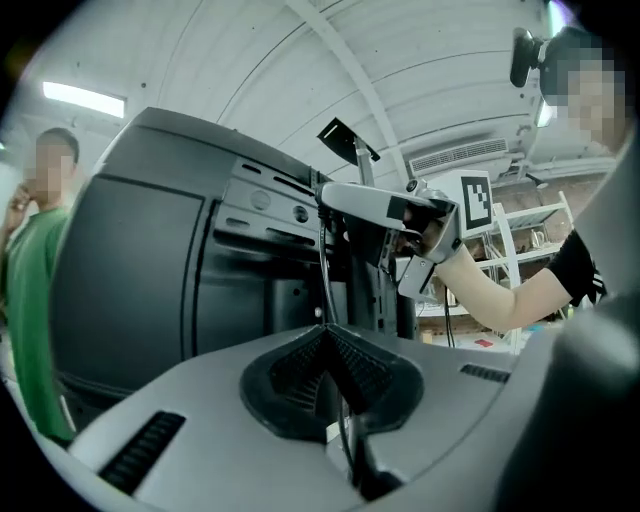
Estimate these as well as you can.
**Question:** Which sits further from the lens, point (248, 213) or point (413, 323)?
**Answer:** point (413, 323)

**Question:** depth from camera for point (273, 136)
Use inches.
**Answer:** approximately 56.9 inches

**Question:** From the camera, how far is point (314, 138), in inches?
**Answer:** approximately 58.3 inches

